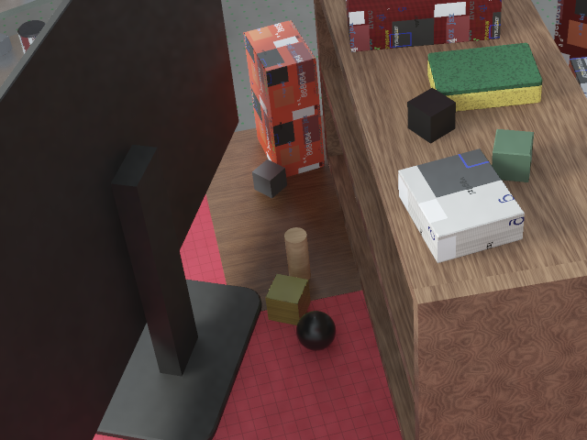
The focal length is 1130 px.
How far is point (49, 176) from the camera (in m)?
0.89
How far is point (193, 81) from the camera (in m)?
1.20
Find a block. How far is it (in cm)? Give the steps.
Position in the image: (513, 155)
Endpoints: (509, 179), (514, 130)
Span in pixels = sqrt((514 - 509)^2 + (179 - 130)^2) = 49 px
True span: about 4.2 cm
Distance from the camera = focal length * true span / span in pixels = 1130 * 4.2 / 49 = 96.9 cm
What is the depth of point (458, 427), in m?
0.99
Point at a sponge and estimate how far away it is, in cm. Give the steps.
Position in the image: (486, 76)
Endpoints: (430, 83), (538, 72)
Span in pixels = sqrt((538 - 430)^2 + (83 - 72)^2) = 109 px
True span: about 9.9 cm
Distance from the camera = focal length * true span / span in pixels = 1130 * 9.9 / 109 = 102.6 cm
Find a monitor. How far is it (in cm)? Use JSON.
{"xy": [116, 225], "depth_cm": 103.7}
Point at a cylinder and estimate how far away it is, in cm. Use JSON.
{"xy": [297, 253], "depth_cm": 125.2}
